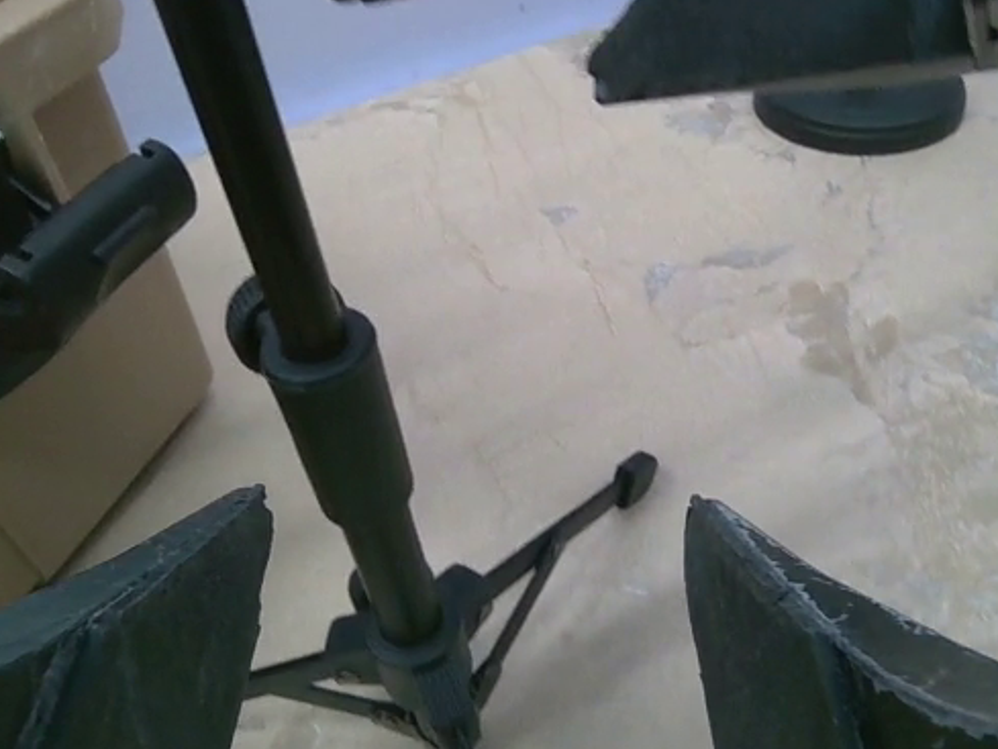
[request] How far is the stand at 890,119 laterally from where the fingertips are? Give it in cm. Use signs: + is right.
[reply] +19.5
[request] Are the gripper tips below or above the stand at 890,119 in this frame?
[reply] below
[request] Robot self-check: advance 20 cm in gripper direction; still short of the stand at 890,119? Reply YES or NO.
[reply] YES
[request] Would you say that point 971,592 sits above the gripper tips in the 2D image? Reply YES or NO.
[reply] NO
